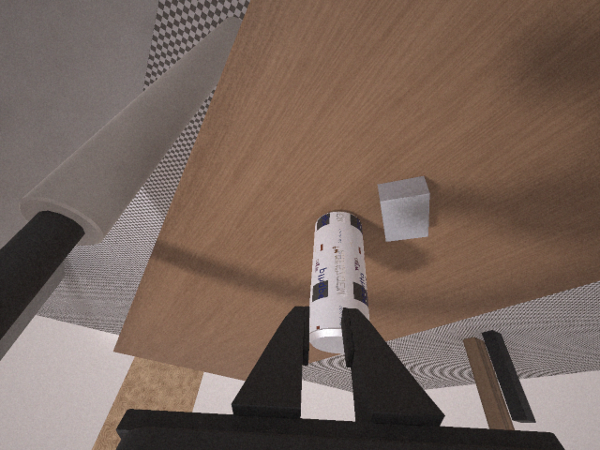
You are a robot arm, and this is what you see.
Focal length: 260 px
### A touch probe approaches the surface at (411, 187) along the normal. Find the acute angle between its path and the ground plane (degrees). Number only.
0

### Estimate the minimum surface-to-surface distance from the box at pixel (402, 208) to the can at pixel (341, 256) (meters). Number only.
0.023

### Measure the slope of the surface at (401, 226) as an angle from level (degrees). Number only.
0

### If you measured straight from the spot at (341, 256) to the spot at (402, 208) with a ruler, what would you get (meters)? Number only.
0.072

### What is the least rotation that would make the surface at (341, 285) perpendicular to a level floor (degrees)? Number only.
0

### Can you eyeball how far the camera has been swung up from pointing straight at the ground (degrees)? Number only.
49

